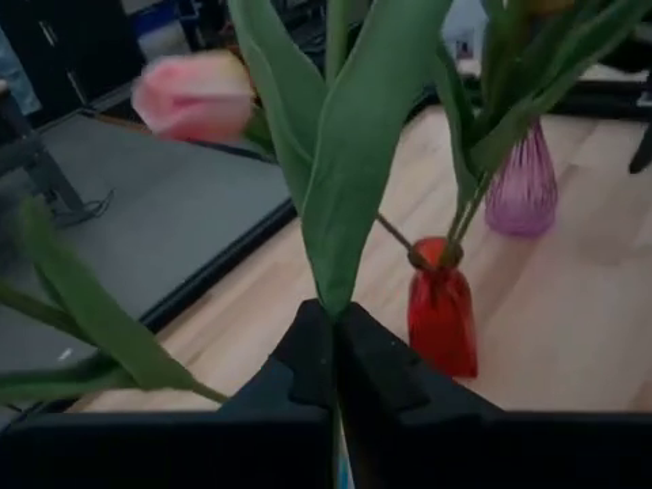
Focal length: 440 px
| the broad leaf at pixel column 326, row 272 distance from viewpoint | 105 millimeters |
| camera distance the pink tulip at pixel column 192, row 94 minus the spot at pixel column 345, row 409 | 70 millimeters |
| the spot at pixel column 16, row 38 z distance from camera | 3544 millimeters |
| which farther the spot at pixel column 606, row 31 vs the spot at pixel column 82, row 188 | The spot at pixel column 82, row 188 |
| sensor-to-spot at pixel column 535, row 26 distance | 179 millimeters |
